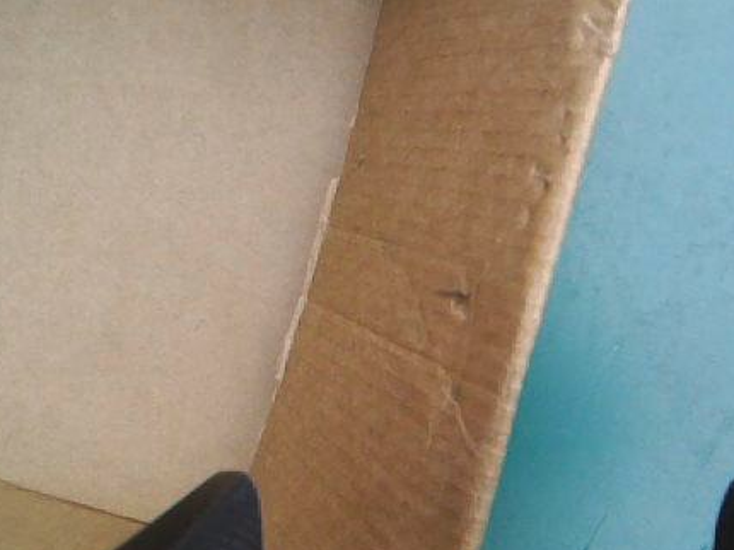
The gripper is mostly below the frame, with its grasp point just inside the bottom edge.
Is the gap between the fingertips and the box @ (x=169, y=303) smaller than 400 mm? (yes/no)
yes

